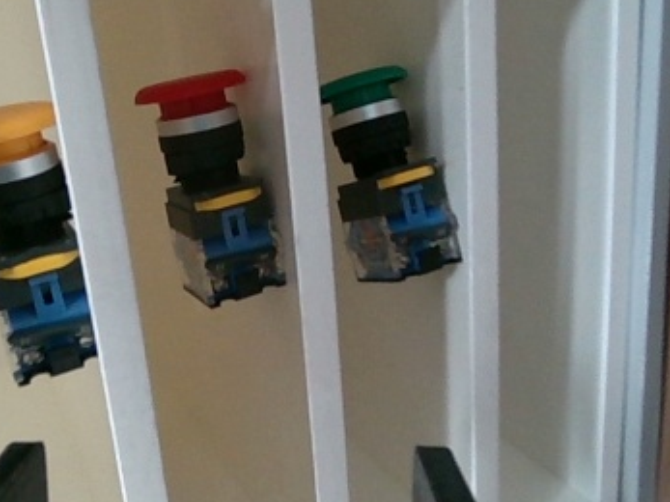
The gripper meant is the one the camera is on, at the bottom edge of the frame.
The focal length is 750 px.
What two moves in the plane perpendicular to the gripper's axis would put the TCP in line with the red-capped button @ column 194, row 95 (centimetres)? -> In gripper coordinates, pointing the fingers straight at the red-capped button @ column 194, row 95 calls for a shift of 1.6 centimetres left and 9.4 centimetres up.
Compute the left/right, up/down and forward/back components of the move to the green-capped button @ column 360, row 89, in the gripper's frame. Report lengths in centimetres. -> The gripper should go 4.1 centimetres right, 9.8 centimetres up and 11.7 centimetres forward.
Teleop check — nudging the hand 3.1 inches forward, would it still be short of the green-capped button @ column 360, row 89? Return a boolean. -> true
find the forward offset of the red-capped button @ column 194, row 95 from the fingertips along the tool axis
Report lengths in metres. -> 0.092 metres or so.
